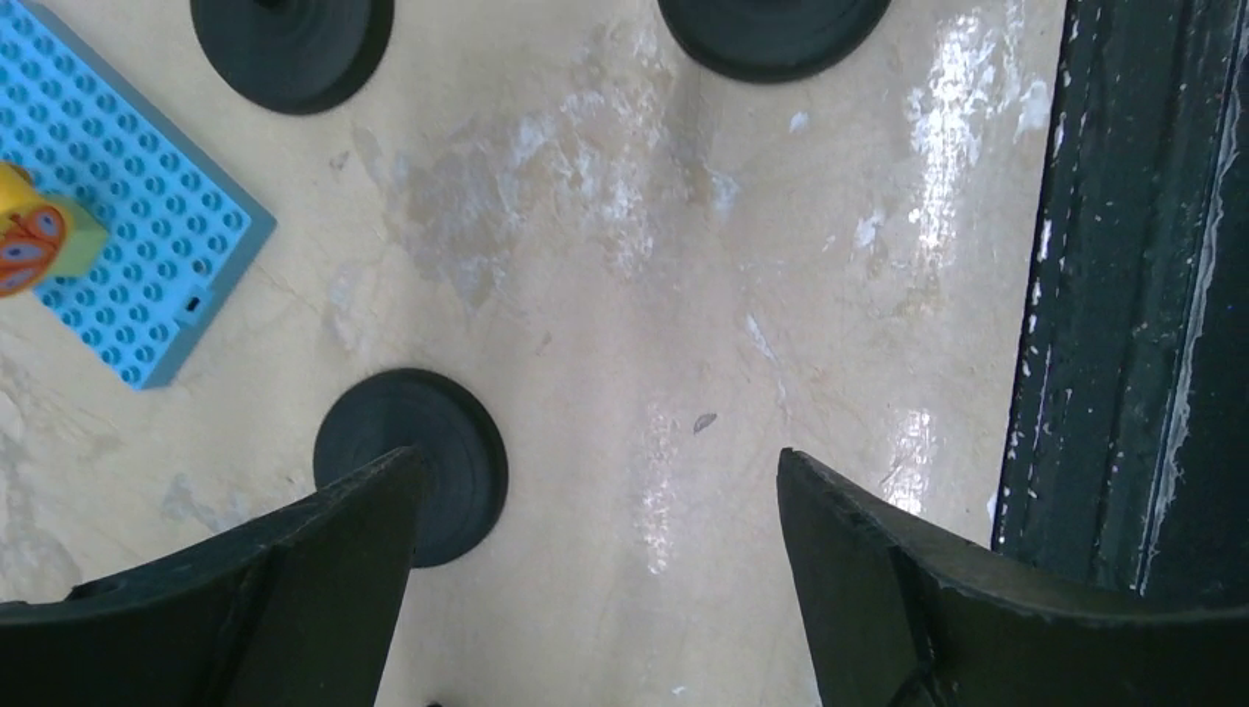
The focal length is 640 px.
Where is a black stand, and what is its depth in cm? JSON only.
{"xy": [292, 50], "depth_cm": 31.9}
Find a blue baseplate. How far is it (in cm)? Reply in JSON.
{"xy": [106, 153], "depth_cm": 34.1}
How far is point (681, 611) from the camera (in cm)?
33.2
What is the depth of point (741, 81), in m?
0.296
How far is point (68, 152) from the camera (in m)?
0.343
